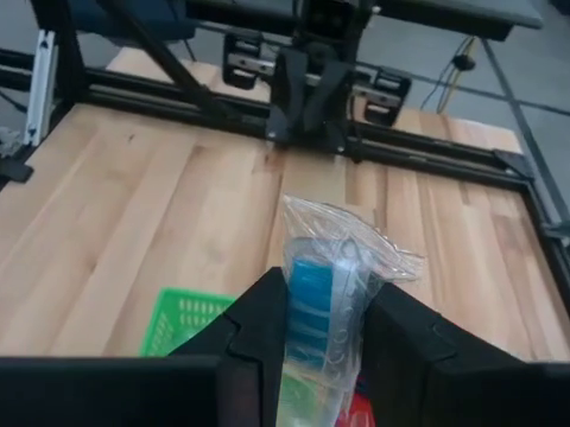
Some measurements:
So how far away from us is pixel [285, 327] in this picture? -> Approximately 9 cm.
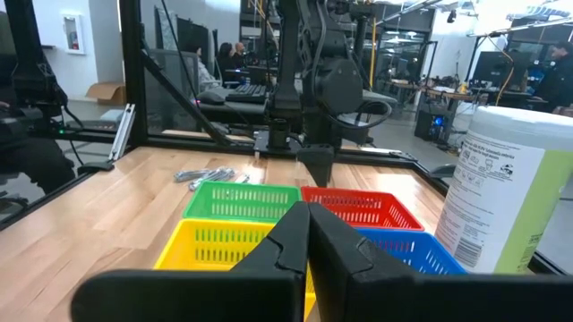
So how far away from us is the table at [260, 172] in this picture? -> Approximately 66 cm.
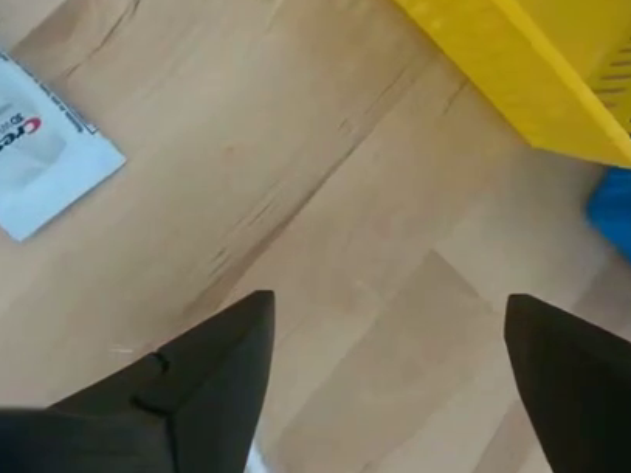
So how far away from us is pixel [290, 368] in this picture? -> Approximately 17 cm.
